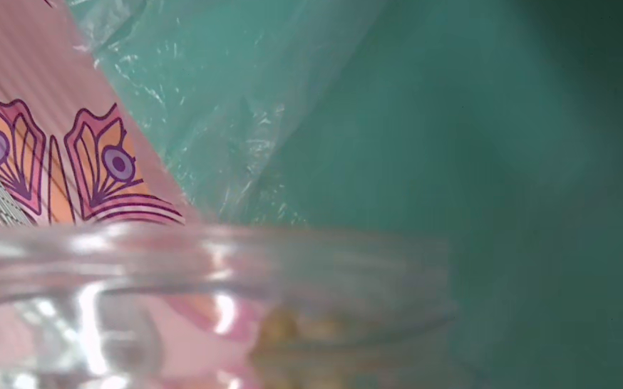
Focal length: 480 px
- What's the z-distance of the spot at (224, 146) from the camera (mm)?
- 198 millimeters
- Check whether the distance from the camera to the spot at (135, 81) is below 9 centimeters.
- no
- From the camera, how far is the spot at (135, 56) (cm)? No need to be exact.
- 18 centimeters
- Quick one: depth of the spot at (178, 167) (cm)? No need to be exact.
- 19 centimeters
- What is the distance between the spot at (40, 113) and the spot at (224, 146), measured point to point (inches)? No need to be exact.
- 7 inches
